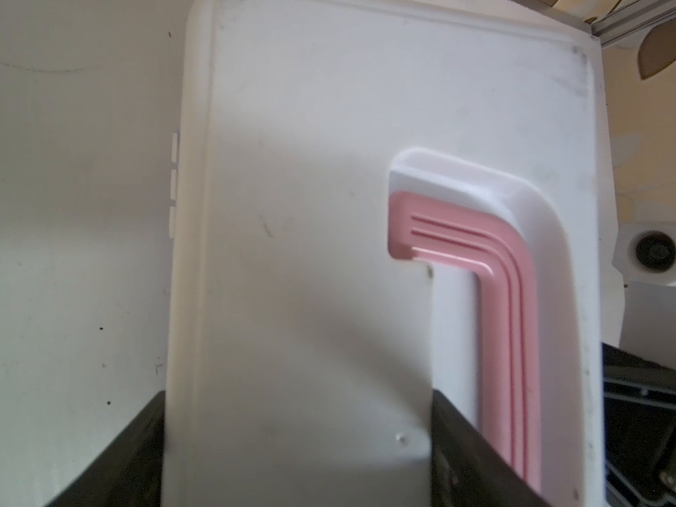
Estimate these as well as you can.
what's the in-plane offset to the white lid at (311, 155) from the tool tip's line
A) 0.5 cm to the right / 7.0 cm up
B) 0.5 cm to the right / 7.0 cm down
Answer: A) 0.5 cm to the right / 7.0 cm up
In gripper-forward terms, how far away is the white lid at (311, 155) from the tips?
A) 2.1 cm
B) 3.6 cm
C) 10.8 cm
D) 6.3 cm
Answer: A) 2.1 cm
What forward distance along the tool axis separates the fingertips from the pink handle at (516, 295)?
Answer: 2.0 cm.
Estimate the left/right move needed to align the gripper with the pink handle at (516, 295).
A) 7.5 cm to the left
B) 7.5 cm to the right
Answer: B) 7.5 cm to the right
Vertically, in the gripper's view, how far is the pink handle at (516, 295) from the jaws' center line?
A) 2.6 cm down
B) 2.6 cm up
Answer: B) 2.6 cm up
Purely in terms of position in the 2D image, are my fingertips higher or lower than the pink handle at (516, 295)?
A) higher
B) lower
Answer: B) lower
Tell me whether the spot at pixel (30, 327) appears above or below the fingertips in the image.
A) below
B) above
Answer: B) above
